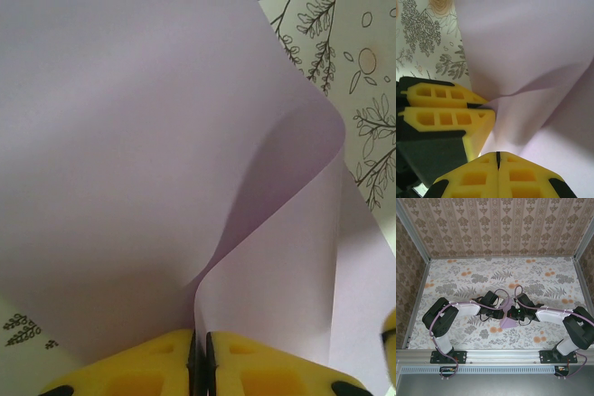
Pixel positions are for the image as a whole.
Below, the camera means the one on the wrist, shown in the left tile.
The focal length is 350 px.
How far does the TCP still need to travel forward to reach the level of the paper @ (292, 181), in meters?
0.033 meters
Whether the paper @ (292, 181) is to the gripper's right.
Yes
